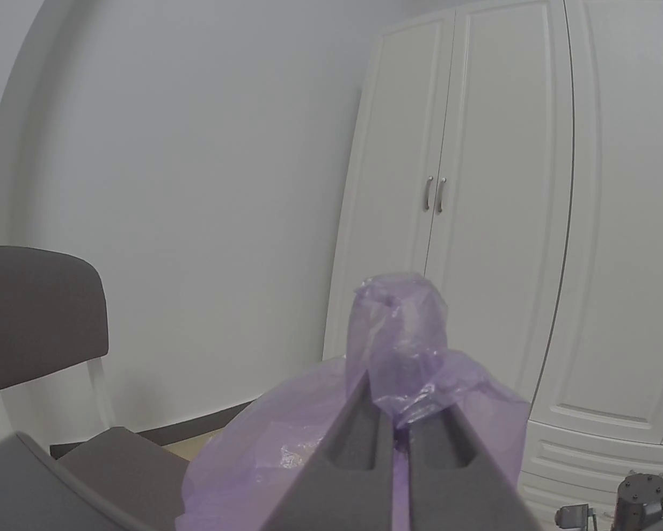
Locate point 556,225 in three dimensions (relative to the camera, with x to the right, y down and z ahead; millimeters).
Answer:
(564, -82, 553)

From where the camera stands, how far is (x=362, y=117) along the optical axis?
98.7 centimetres

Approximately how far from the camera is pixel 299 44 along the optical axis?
3.150 feet

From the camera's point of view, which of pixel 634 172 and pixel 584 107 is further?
pixel 584 107

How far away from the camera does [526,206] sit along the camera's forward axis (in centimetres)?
60.6

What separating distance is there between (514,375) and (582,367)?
189mm

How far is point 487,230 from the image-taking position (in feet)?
2.266

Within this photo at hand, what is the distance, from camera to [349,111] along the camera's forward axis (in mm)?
1243

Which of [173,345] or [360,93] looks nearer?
[173,345]

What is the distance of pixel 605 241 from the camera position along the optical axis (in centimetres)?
46.7

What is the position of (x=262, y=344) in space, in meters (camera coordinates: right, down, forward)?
(-0.299, 0.336, 1.207)

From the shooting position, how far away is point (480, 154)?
68.5 centimetres

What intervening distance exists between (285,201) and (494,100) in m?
0.863

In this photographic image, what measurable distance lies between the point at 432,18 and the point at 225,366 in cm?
157.5

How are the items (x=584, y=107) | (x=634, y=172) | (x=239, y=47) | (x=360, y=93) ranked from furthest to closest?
(x=360, y=93)
(x=239, y=47)
(x=584, y=107)
(x=634, y=172)

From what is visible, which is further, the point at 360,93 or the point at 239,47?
the point at 360,93

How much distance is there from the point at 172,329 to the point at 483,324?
3.270 feet

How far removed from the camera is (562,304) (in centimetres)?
55.4

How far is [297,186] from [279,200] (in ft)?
0.332

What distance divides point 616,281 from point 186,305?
1.277 metres

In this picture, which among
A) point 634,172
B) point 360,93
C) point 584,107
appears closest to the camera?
point 634,172

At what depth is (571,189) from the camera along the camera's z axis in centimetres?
51.5

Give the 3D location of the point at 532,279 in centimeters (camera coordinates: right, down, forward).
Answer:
(51.4, 5.4, 60.8)
